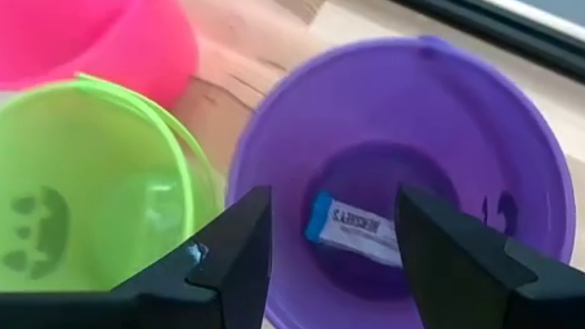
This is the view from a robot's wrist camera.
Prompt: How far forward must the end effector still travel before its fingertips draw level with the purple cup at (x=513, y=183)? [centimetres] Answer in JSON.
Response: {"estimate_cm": 9.8}

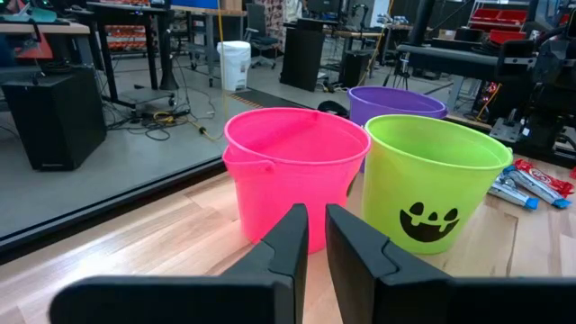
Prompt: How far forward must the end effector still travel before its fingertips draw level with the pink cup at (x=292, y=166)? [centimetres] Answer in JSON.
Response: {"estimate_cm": 11.9}

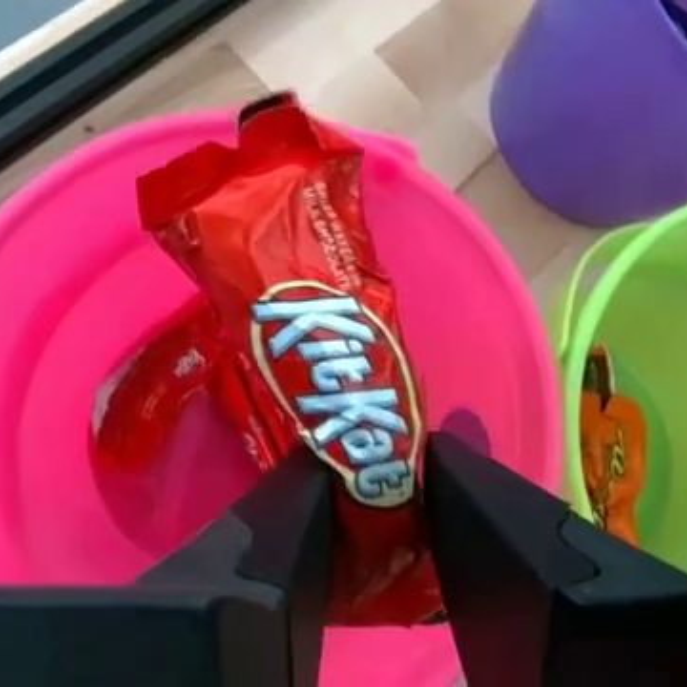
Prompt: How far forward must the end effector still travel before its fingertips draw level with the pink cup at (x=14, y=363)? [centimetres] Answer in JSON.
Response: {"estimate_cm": 5.2}

